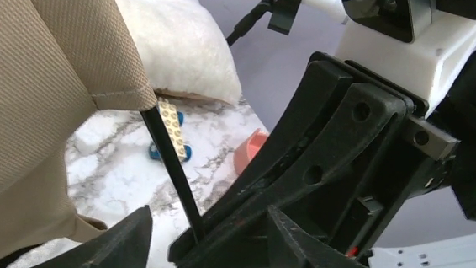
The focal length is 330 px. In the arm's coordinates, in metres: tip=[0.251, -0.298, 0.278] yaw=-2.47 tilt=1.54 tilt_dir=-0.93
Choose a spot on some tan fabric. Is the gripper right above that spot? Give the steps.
Tan fabric: pixel (82, 69)
Where the gripper would land: (199, 222)
Error right in the image ≈ -0.073 m
Error up in the image ≈ 0.006 m
Image right, in the arm's axes = (cos(yaw), sin(yaw)) = (cos(-2.47), sin(-2.47)) = (-0.783, -0.622)
Image up, in the arm's axes = (-sin(yaw), cos(yaw)) = (0.622, -0.783)
Move = error right · image right + error up · image up = -0.073 · (-0.783, -0.622) + 0.006 · (0.622, -0.783) = (0.061, 0.041) m
New position = tip + move = (0.251, -0.298) + (0.061, 0.041) = (0.312, -0.257) m
Length of the move = √(0.061² + 0.041²) = 0.073 m
Lined up (within 0.02 m)? 0.073 ≥ 0.02, so no
